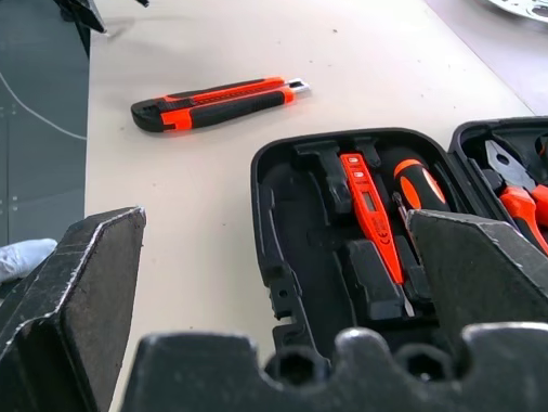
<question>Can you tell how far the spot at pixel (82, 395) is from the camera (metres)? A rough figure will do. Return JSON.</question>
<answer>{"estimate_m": 0.06}</answer>
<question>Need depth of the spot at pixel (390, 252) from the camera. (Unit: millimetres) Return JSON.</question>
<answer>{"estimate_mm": 256}</answer>
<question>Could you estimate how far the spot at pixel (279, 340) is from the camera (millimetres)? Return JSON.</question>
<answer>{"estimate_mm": 214}</answer>
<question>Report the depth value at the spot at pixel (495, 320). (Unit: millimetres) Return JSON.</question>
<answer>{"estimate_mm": 71}</answer>
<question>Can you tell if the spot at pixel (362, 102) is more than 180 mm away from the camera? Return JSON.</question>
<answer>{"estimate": true}</answer>
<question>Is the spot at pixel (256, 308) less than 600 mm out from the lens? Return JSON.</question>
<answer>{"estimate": true}</answer>
